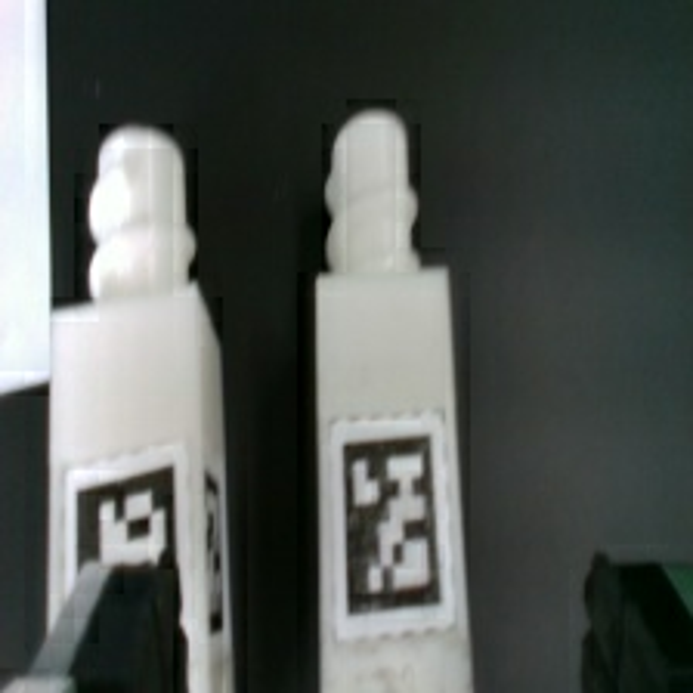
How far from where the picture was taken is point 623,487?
14.1cm

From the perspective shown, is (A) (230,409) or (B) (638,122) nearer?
(A) (230,409)

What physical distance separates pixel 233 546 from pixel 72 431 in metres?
0.043

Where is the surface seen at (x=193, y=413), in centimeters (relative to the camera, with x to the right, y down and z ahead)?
(-3.4, 0.9, 10.5)

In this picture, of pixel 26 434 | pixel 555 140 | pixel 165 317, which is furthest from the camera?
pixel 555 140

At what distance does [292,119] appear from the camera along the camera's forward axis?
0.488 ft

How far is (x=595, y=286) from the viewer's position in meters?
0.149

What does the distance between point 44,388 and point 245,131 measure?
6.7 cm

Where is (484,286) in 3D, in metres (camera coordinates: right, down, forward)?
(0.040, -0.009, 0.146)

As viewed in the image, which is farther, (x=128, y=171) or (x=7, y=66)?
(x=7, y=66)

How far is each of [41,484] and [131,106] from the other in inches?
2.53

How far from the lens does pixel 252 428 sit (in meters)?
0.134

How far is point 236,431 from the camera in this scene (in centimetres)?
13.4

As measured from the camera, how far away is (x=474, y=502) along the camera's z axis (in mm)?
137

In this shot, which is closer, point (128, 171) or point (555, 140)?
point (128, 171)

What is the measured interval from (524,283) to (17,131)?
5.92 inches

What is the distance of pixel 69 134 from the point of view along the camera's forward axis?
0.465ft

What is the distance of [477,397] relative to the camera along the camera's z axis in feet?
0.464

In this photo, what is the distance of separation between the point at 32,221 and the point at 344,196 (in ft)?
0.291

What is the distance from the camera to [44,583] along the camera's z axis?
123mm

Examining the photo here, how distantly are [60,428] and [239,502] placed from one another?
44mm

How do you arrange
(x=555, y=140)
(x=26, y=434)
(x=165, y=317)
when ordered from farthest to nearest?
1. (x=555, y=140)
2. (x=26, y=434)
3. (x=165, y=317)

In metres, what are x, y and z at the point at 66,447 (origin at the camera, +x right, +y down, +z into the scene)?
(-0.059, 0.012, 0.102)
